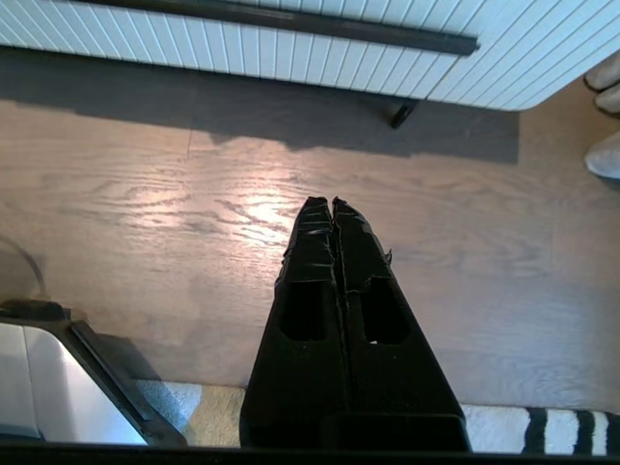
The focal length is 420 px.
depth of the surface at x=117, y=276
0.635 m
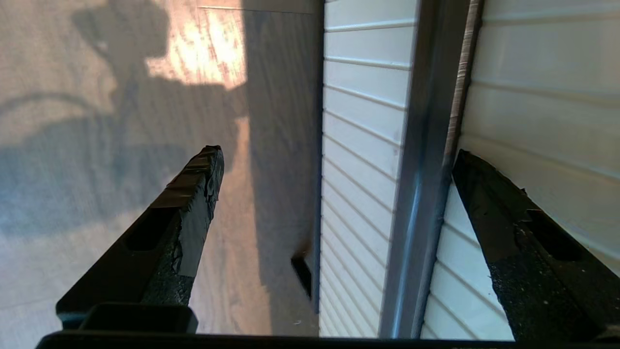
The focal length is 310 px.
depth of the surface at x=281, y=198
0.428 m
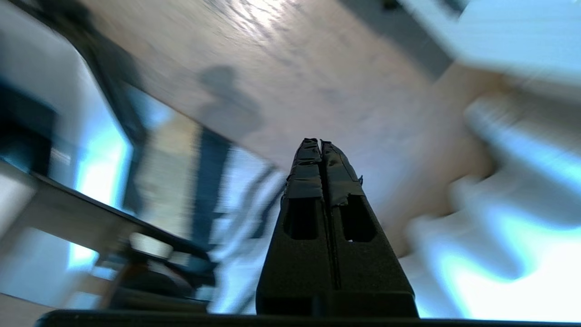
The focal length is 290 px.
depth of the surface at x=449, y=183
0.858 m
